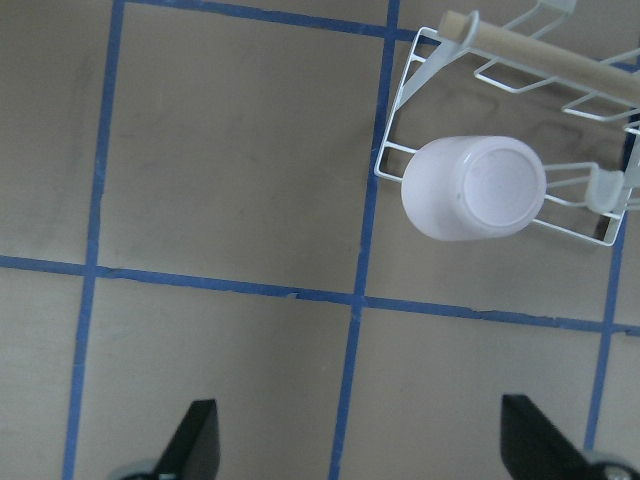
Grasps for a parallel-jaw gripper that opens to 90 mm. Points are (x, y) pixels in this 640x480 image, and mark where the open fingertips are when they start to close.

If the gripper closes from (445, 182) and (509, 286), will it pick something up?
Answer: No

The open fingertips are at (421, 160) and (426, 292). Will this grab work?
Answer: No

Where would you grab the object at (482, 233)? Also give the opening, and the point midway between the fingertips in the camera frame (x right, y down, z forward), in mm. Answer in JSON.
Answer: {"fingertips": [[463, 122], [479, 253]], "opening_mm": 82, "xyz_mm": [94, -32, 291]}

